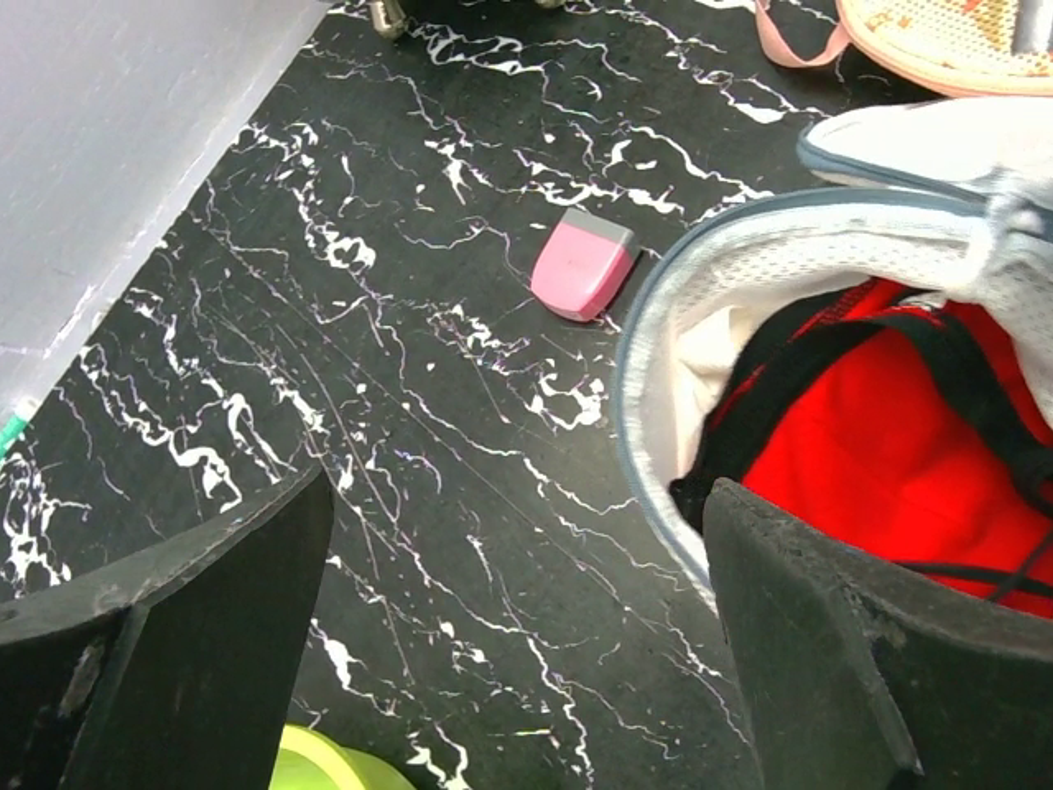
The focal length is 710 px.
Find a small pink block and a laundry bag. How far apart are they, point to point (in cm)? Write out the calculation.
Small pink block: pixel (581, 270), depth ~ 36.6 cm
Laundry bag: pixel (989, 221), depth ~ 20.1 cm
Difference across the image ~ 10.4 cm
Depth difference = 36.6 - 20.1 = 16.5 cm
Straight-line distance = sqrt(difference across the image**2 + depth difference**2) = sqrt(10.4**2 + 16.5**2) = 19.5 cm
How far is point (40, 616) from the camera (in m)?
0.074
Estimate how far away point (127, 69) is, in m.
0.502
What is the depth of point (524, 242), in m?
0.411
